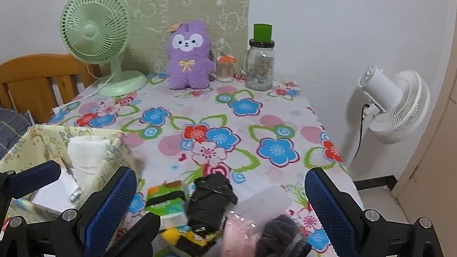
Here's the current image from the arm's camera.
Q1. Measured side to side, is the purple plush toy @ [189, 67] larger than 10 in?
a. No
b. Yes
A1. a. No

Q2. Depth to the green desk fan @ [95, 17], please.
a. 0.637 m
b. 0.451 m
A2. b. 0.451 m

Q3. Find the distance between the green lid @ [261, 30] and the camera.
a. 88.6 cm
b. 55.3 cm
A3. b. 55.3 cm

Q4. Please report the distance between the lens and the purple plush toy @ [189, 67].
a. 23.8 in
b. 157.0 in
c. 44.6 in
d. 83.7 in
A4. a. 23.8 in

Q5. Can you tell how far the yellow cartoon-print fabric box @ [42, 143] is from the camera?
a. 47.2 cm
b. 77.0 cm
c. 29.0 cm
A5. c. 29.0 cm

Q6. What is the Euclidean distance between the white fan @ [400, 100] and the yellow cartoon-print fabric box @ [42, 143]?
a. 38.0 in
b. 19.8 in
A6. a. 38.0 in

